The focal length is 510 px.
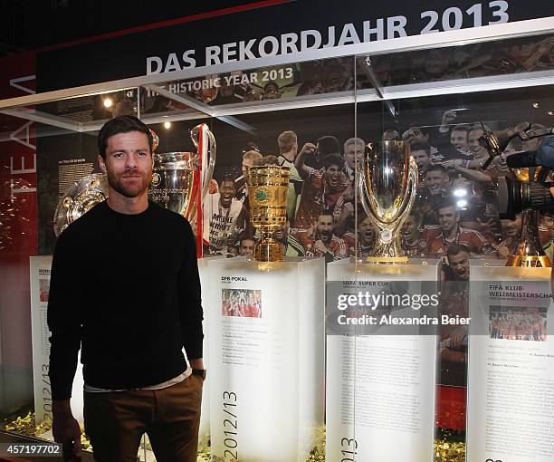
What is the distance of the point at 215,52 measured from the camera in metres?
2.75

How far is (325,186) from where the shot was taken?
76.5 inches

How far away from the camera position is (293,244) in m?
2.05

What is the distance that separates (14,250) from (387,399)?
5.98 feet

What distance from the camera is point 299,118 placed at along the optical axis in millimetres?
1984

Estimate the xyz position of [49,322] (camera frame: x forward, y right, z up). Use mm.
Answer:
(1619, -720, -291)

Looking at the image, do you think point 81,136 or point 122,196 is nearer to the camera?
point 122,196

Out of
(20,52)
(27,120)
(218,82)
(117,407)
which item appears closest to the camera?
(117,407)

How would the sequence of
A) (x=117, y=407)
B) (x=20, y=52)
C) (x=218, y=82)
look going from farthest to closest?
(x=20, y=52) → (x=218, y=82) → (x=117, y=407)

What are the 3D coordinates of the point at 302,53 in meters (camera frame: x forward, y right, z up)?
(1.79, 0.09, 0.62)

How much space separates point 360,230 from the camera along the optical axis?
1.82 meters

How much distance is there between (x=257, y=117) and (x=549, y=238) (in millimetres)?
1149

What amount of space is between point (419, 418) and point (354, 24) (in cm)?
179

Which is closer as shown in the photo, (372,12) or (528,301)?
(528,301)

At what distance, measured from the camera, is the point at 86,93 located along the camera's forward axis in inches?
83.9

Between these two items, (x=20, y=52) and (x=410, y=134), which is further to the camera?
(x=20, y=52)

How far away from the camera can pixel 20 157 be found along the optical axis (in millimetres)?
2404

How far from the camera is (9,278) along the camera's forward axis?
246 centimetres

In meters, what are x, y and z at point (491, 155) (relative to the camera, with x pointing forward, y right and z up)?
(1.77, 0.74, 0.26)

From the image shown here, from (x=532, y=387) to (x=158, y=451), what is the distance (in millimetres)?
1216

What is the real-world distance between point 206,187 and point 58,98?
2.53 feet

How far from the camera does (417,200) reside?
6.03 ft

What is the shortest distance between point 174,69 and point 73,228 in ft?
4.83
